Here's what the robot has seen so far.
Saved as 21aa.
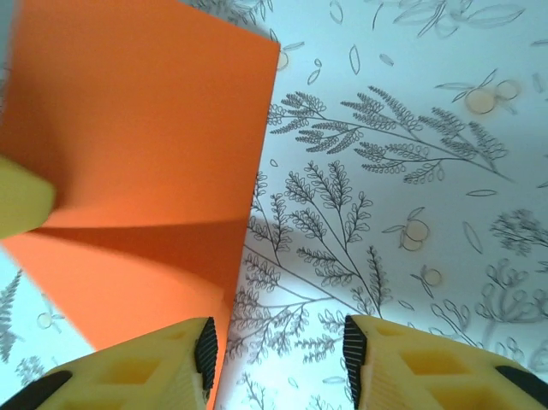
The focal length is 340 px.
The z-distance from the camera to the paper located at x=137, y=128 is 14cm.
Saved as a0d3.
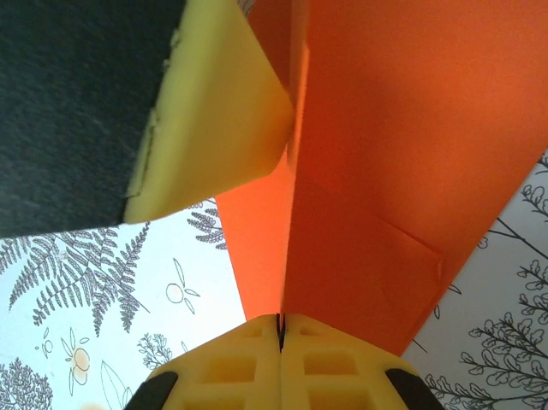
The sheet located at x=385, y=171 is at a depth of 10cm.
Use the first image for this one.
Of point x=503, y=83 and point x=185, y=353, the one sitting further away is point x=503, y=83.
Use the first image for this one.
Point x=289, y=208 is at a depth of 15cm.
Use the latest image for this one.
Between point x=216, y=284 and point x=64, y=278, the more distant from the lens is point x=64, y=278.
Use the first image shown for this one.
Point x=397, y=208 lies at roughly 14cm from the camera.
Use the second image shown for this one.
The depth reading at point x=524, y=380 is 9cm.
